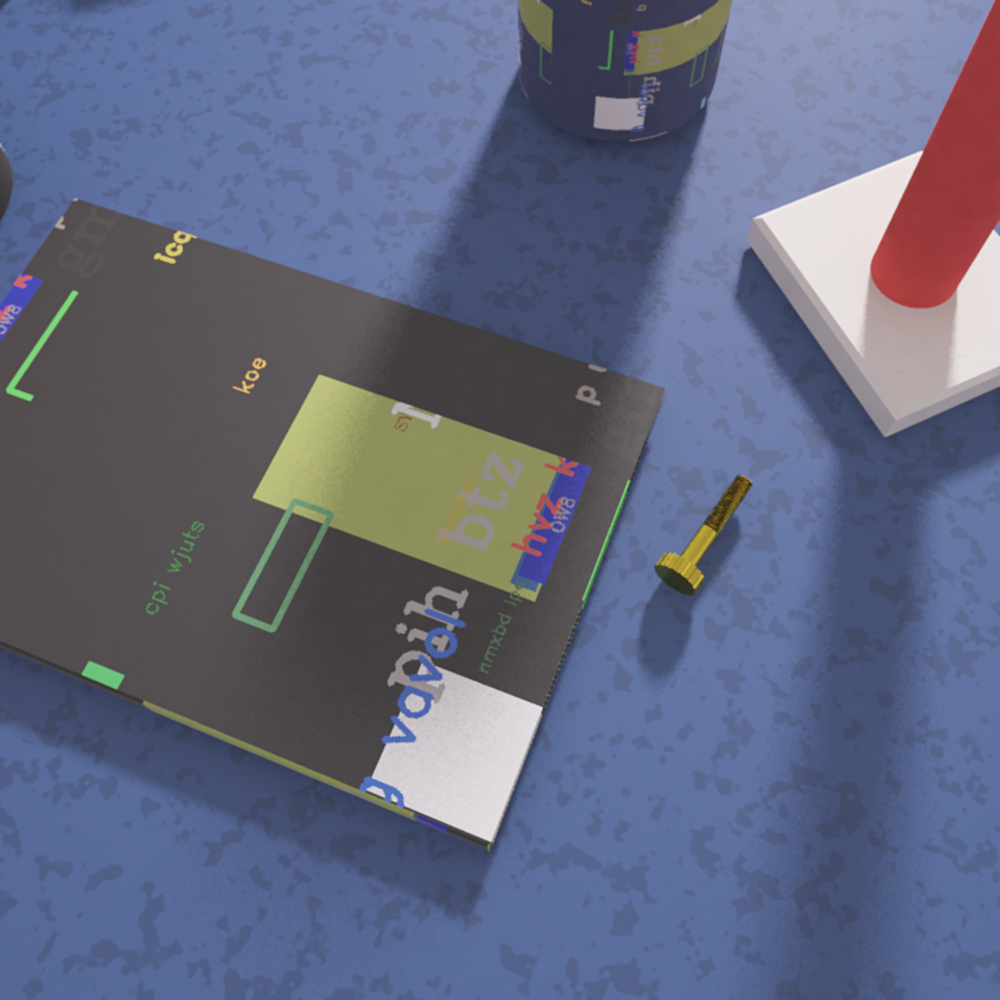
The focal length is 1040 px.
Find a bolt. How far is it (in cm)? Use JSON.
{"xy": [685, 565], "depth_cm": 30.1}
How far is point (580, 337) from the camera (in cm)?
35.1
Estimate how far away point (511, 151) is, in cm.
38.6
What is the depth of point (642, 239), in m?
0.37
